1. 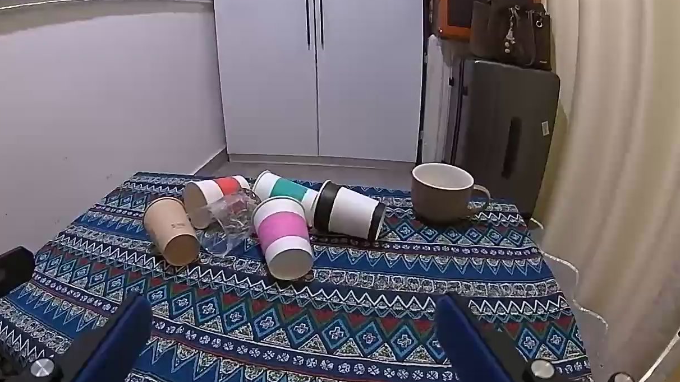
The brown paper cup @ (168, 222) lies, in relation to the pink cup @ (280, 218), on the left side of it in the image.
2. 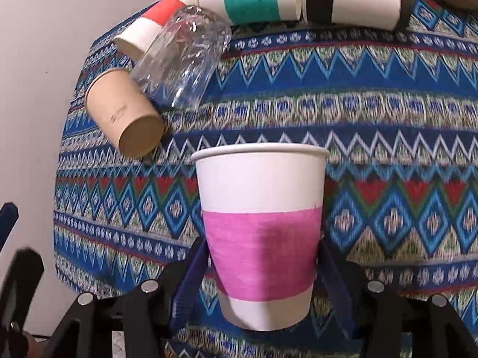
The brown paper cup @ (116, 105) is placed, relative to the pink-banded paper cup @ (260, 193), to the left in this shot.
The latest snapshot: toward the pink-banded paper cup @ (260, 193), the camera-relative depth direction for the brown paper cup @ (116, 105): closer
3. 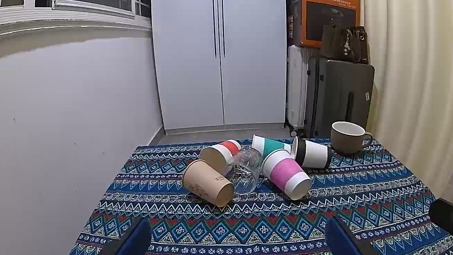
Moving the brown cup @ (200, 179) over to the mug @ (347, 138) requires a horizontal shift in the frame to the right.
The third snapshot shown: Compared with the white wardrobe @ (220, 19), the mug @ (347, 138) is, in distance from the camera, closer.
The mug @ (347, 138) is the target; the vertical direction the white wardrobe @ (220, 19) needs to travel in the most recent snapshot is down.
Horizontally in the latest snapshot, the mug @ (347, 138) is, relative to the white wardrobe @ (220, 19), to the right.
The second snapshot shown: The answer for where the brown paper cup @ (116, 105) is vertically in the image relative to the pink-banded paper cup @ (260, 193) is up.
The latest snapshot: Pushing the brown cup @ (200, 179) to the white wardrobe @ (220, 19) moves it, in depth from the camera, farther
